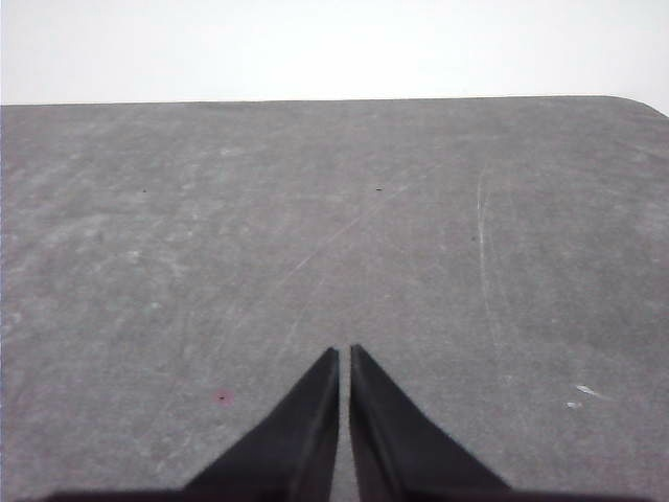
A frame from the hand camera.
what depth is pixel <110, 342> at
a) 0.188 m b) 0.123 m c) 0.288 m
c

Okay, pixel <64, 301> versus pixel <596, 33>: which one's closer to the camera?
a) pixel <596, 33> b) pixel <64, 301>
b

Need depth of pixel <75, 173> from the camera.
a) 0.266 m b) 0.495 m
b

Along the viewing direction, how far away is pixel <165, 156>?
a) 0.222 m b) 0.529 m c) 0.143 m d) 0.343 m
b

